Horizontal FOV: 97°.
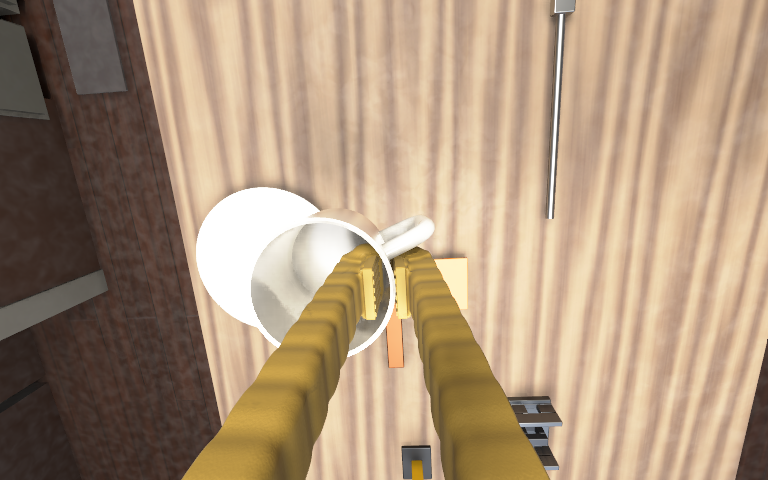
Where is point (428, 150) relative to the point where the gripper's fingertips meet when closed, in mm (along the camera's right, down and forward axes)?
(71, -169, 324)

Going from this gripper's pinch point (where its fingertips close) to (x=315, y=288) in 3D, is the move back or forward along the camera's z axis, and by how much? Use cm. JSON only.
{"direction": "forward", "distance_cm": 5.5}

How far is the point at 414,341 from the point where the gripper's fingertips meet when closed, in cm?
44.6

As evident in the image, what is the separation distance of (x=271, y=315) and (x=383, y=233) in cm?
10.0

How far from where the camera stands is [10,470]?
1.486 m

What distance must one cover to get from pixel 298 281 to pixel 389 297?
0.111m

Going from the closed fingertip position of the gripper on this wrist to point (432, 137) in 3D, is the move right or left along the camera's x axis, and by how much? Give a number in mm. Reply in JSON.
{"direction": "right", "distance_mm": 76}

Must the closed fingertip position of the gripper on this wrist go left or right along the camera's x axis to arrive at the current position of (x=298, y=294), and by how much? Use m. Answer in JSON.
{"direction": "left", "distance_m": 0.069}

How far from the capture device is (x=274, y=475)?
0.078 metres

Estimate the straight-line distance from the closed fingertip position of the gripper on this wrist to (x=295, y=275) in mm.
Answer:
91

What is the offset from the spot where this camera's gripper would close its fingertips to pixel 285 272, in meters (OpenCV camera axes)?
(-0.078, 0.002, 0.029)

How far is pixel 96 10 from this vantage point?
4.070ft

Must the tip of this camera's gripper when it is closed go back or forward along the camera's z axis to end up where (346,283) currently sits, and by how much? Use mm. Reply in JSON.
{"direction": "back", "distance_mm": 51}

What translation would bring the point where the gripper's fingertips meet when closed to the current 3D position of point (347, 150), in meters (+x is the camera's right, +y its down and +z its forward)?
(-0.062, -0.171, 0.329)

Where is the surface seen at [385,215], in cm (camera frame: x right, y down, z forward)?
(0.3, -4.2, 58.6)

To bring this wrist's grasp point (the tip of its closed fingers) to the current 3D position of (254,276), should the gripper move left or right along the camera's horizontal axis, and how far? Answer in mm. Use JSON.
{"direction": "left", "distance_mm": 77}

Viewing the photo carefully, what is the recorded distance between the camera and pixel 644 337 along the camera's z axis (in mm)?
621

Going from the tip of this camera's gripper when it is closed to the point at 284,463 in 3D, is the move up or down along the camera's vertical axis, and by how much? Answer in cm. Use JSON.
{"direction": "down", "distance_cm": 3.3}

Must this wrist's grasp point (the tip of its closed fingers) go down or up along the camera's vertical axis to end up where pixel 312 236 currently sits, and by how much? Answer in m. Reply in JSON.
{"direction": "up", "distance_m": 0.026}

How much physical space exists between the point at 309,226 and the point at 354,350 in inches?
4.59
